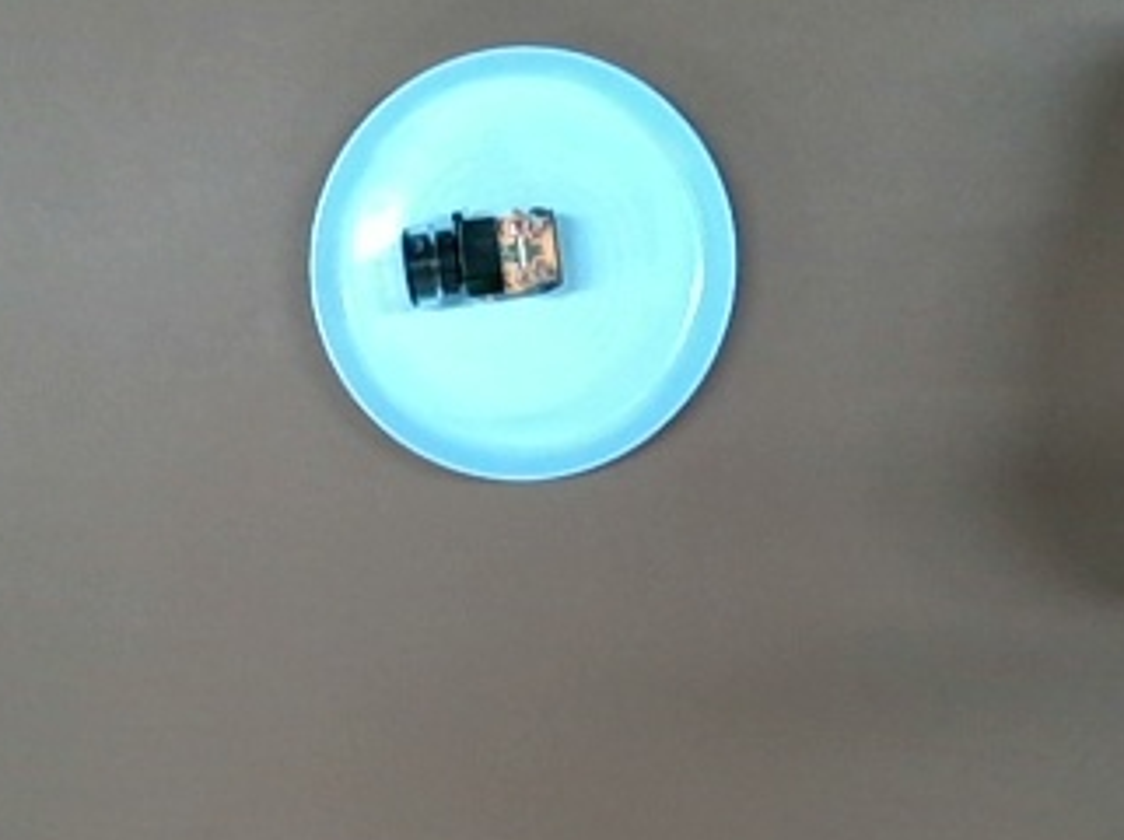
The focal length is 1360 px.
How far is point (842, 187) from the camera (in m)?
0.595
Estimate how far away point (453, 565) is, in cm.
63.6
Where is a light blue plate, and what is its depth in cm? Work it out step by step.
Position in the image: (526, 386)
Edge pixels: (523, 47), (523, 477)
Size in the image = 477 - 47 = 430 px
Real size ≈ 18.6 cm
Distance from the camera = focal length × real size / size in the image = 1360 × 18.6 / 430 = 58.8 cm
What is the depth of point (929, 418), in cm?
61.1
